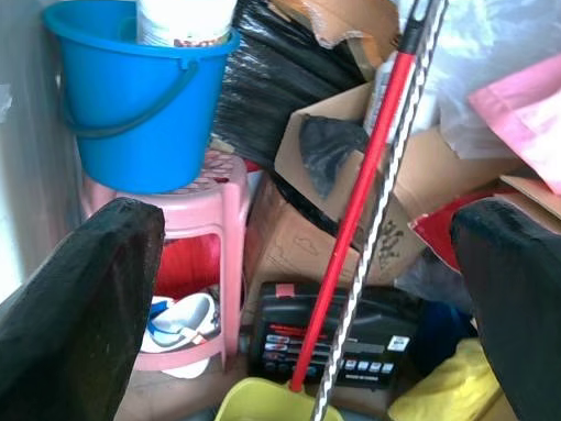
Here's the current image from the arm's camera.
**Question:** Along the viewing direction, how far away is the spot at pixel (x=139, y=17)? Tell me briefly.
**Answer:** Roughly 55.9 centimetres.

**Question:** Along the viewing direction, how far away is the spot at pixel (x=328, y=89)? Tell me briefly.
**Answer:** Roughly 81.6 centimetres.

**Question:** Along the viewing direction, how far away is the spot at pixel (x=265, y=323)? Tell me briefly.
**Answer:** Roughly 82.1 centimetres.

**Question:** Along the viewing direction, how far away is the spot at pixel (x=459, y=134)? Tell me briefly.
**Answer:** Roughly 61.7 centimetres.

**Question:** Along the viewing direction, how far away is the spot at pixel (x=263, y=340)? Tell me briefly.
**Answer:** Roughly 84.0 centimetres.

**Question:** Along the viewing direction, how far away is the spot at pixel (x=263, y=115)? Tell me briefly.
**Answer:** Roughly 80.7 centimetres.

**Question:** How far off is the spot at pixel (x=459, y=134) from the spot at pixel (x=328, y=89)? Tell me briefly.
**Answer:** That's roughly 28.1 centimetres.

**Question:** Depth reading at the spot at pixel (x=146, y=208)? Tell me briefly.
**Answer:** Its depth is about 9.3 centimetres.

